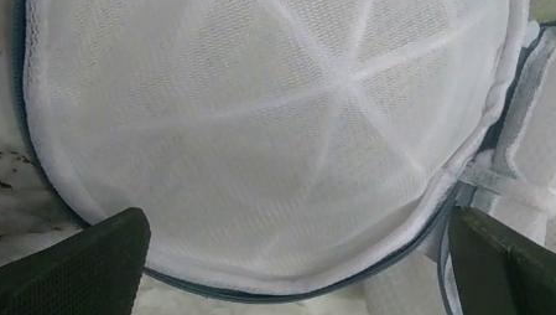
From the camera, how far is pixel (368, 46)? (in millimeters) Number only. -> 148
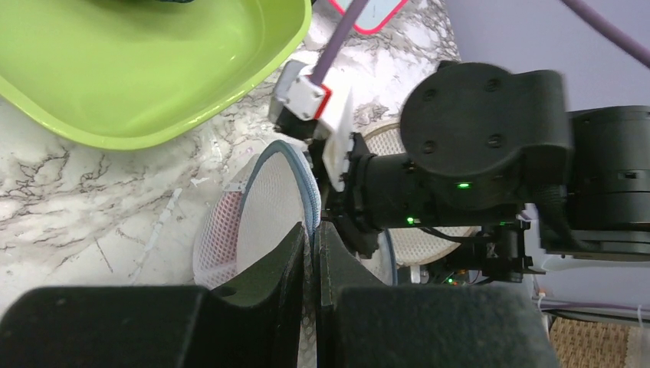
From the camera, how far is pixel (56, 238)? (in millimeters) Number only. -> 246
